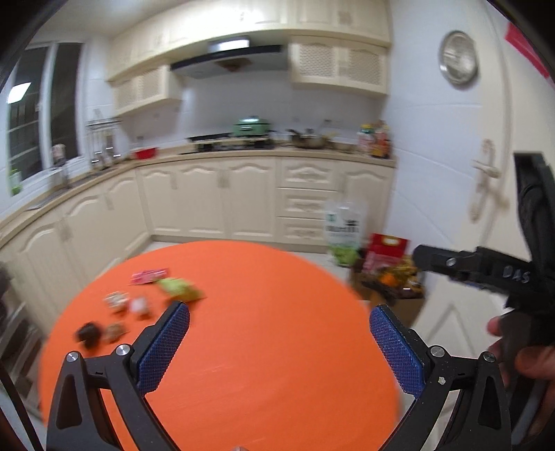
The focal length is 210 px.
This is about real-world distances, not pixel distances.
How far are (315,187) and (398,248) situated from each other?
0.778 metres

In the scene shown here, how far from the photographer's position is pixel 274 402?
0.194 m

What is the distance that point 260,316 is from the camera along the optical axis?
302mm

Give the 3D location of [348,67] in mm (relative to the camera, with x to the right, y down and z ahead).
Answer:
(535, -1407, 1291)

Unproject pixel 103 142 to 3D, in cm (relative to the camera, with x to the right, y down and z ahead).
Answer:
(-181.8, -105.6, 155.7)

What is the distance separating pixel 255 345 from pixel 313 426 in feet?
0.413

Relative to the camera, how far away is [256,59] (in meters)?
1.314

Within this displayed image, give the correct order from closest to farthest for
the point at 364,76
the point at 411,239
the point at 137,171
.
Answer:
the point at 411,239 < the point at 364,76 < the point at 137,171

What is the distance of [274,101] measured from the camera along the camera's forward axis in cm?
175.7

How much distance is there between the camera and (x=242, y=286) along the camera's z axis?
1.179 feet

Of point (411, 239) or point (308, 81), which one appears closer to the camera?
point (411, 239)

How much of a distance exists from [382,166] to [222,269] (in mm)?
1462

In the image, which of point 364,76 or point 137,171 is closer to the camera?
point 364,76

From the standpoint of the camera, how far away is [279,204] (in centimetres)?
173.0

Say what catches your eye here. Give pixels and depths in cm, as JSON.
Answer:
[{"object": "round orange table", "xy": [263, 312], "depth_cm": 30.9}]

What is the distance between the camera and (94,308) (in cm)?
28.3

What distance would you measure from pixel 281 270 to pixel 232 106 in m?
2.032

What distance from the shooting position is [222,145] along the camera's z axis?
5.467 feet
